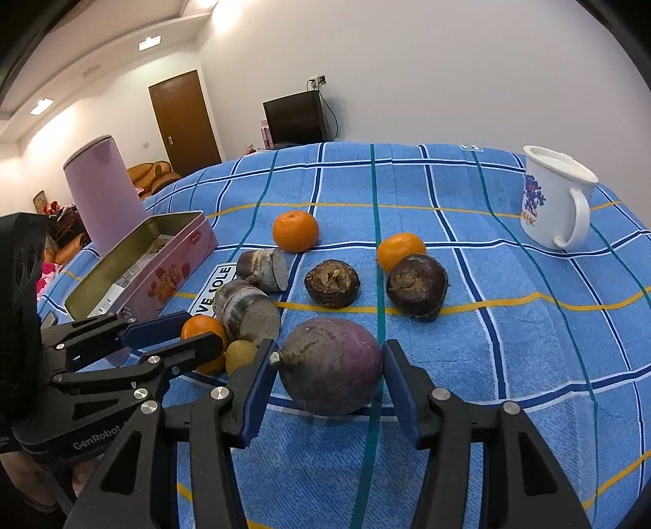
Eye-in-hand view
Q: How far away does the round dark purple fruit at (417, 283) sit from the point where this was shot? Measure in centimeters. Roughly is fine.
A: 16 centimeters
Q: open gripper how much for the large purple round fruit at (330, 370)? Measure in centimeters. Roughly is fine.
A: 5 centimeters
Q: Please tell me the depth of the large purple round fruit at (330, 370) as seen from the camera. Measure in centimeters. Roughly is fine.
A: 10 centimeters
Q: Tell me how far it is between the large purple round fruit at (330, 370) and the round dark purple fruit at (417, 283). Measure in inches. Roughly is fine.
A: 4 inches
